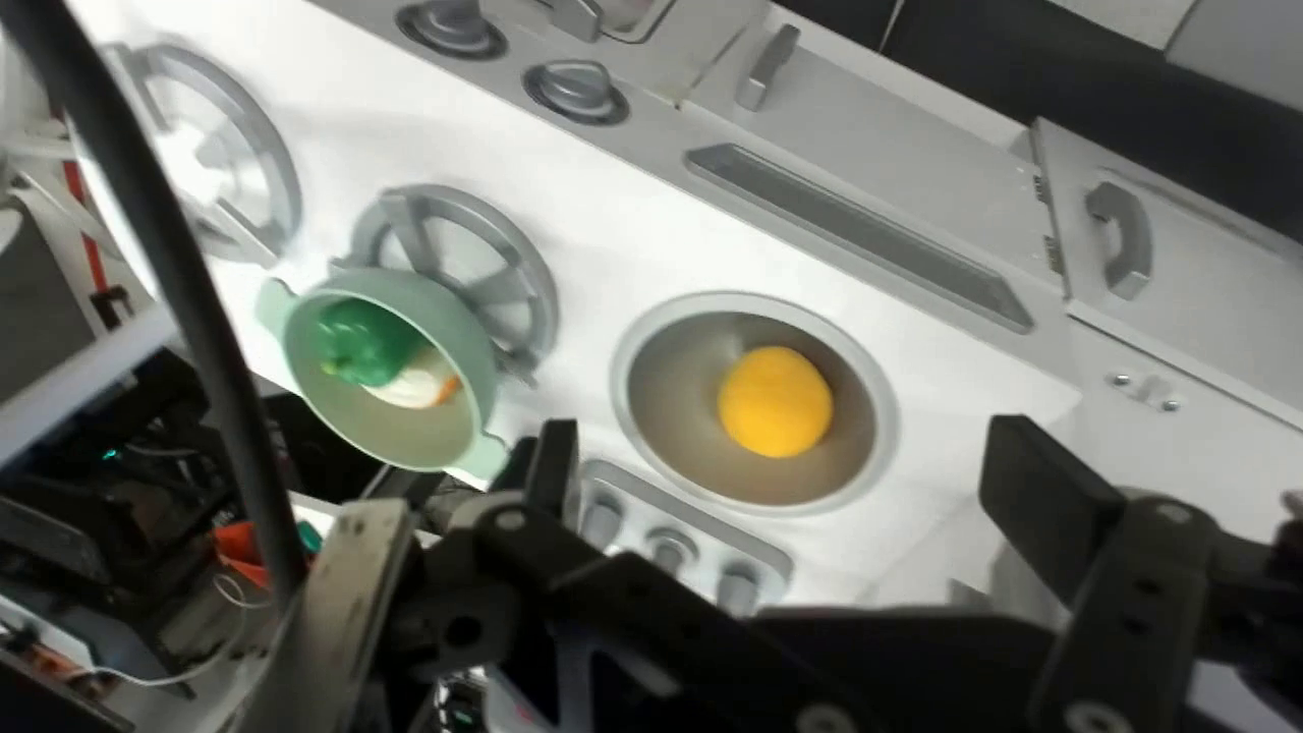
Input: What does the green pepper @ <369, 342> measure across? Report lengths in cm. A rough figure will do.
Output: 5
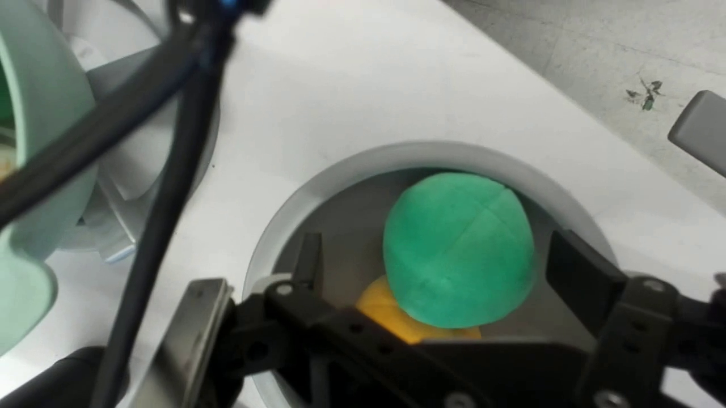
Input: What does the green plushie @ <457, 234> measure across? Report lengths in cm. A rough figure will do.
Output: 5
